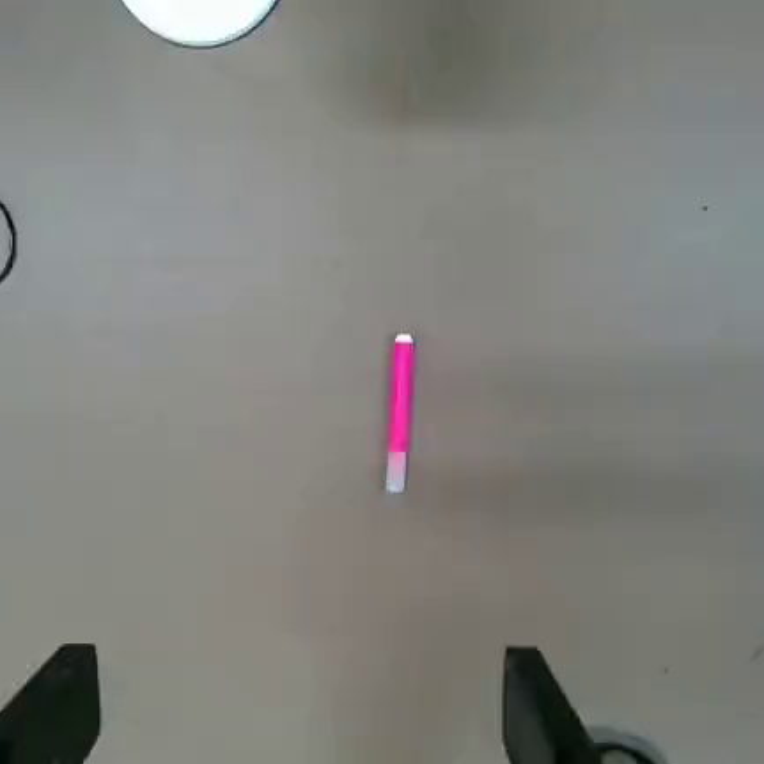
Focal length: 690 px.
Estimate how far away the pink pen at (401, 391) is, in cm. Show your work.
Real span ≈ 13.4 cm
Edges: (395, 492), (405, 334)
Apparent span = √((405 - 395)² + (492 - 334)²) = 158 px
Distance from the camera = focal length × real span / apparent span = 690 × 13.4 / 158 = 58.5 cm
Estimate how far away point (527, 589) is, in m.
0.616
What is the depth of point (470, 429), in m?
0.588
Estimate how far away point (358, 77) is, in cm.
53.5
